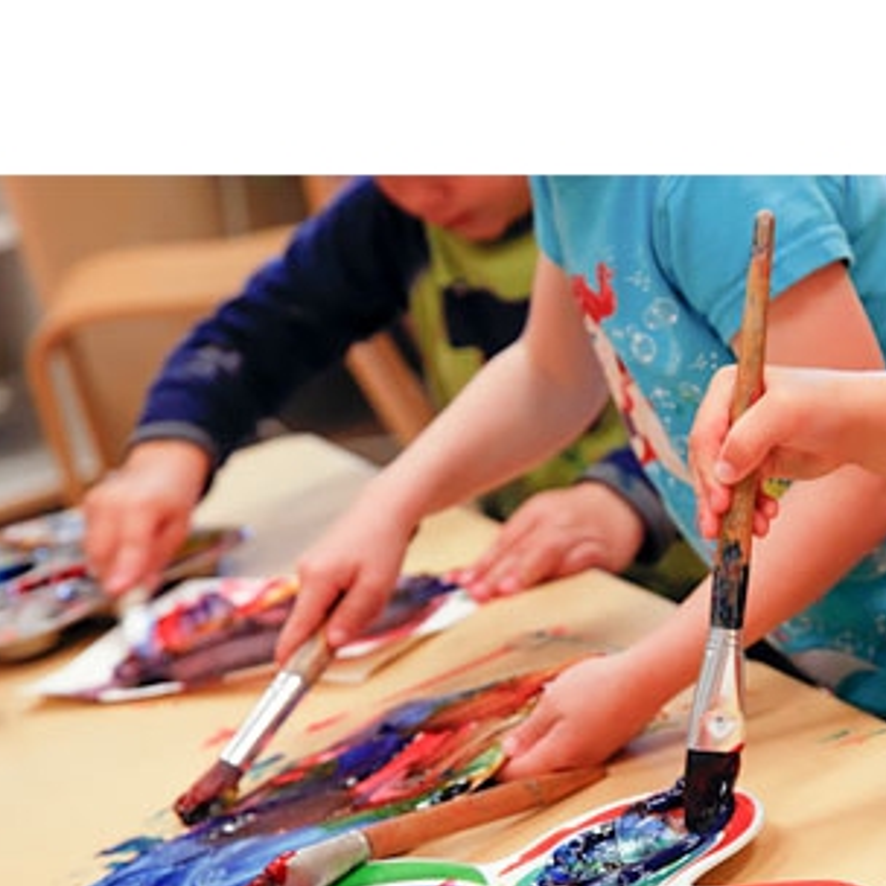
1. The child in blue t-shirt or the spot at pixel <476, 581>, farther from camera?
spot at pixel <476, 581>
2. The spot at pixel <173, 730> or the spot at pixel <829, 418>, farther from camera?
spot at pixel <173, 730>
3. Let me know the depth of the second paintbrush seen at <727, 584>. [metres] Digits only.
1.18
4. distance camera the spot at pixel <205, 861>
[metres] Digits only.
1.28
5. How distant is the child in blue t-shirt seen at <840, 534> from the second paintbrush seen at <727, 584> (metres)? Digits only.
0.10
